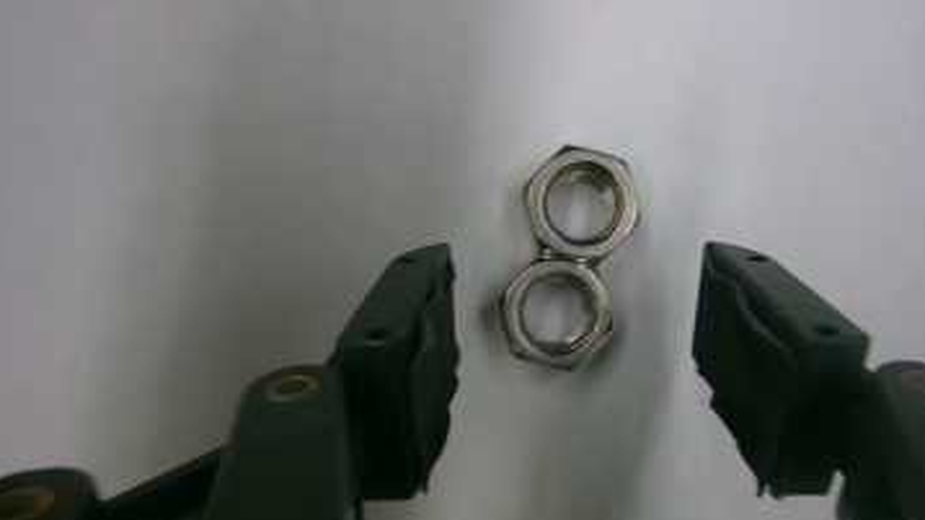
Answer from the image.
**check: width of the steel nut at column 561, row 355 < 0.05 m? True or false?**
True

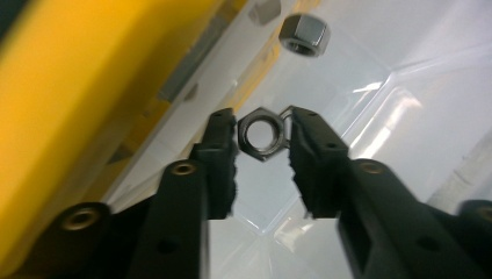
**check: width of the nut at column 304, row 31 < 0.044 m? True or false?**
True

